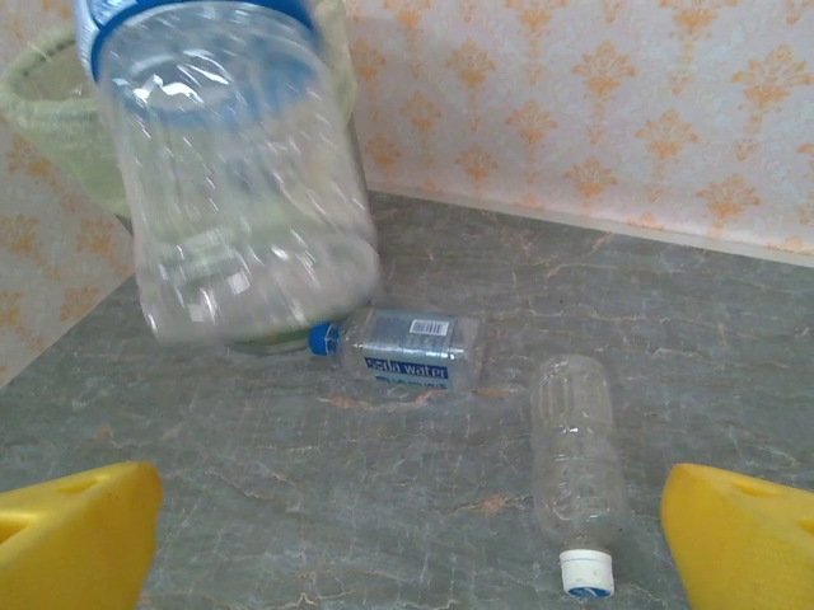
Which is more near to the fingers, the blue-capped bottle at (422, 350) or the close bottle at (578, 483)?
the close bottle
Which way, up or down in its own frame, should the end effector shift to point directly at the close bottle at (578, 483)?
down
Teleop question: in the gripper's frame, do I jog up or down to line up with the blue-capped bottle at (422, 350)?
down
